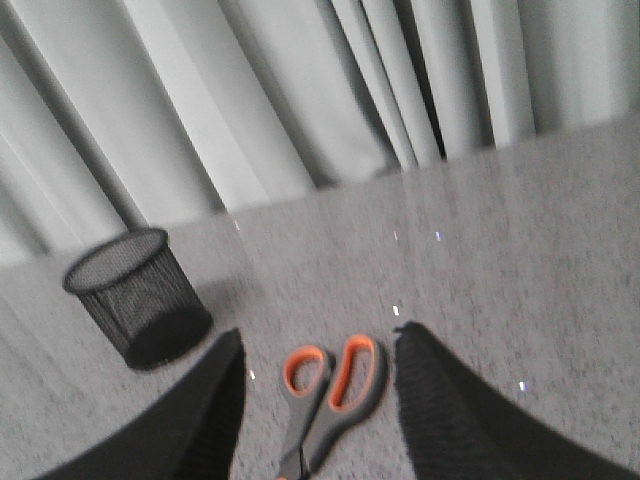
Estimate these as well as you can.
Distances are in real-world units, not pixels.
If I drew a straight line from point (433, 198) to point (494, 203), how long would it be? Roughly is fine.
Around 3 in

If I drew a straight line from point (239, 279) to point (31, 109), how long would it be? Roughly is fine.
Around 14 in

If I drew a straight line from point (398, 213) to point (523, 158), how long would it be? Roughly is fine.
Around 6 in

Point (31, 109) or point (494, 203), which one's closer?
Point (494, 203)

Camera distance of point (398, 213)? Roughly is fine.
Around 20 in

How far away does point (433, 198) sit from the point where this was shot? Roughly is fine.
Around 20 in

Compute the depth of point (523, 158) in camera coordinates. Roughly is fine.
Around 21 in

Give me the depth of point (426, 271). Roughly is fine.
Around 16 in

